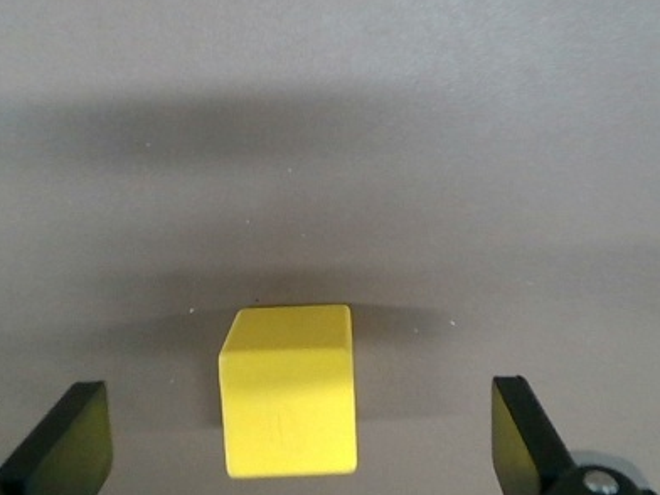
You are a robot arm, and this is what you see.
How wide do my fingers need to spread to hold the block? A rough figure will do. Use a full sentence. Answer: The width of the block is 52 mm.
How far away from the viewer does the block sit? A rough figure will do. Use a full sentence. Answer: The block has a depth from the camera of 251 mm.
